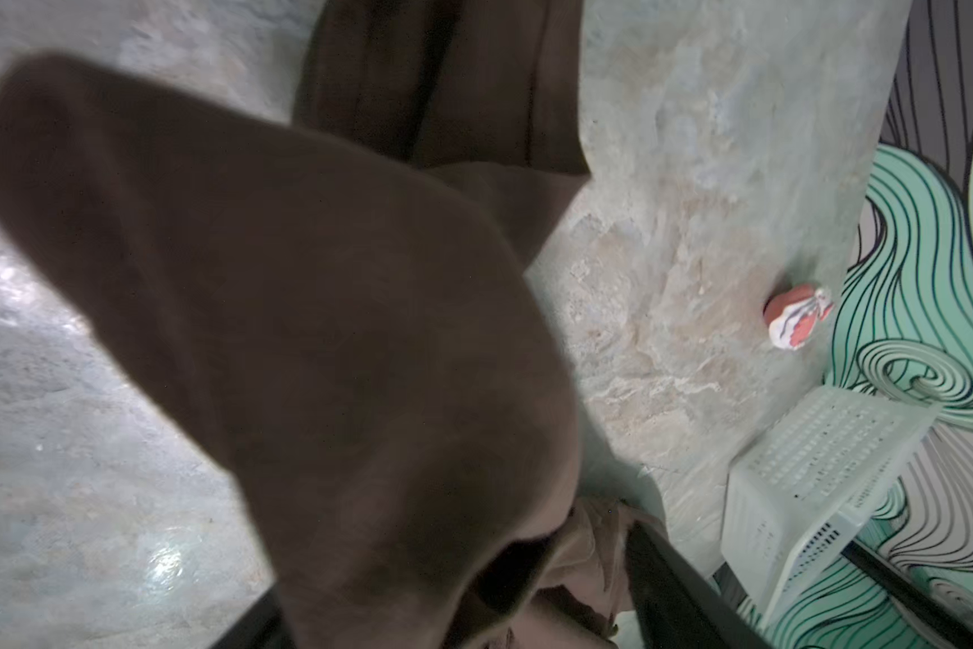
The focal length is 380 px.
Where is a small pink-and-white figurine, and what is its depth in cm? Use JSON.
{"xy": [798, 308], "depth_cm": 32.3}
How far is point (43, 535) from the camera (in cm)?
14.6
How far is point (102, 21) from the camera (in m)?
0.100
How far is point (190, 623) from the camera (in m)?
0.197
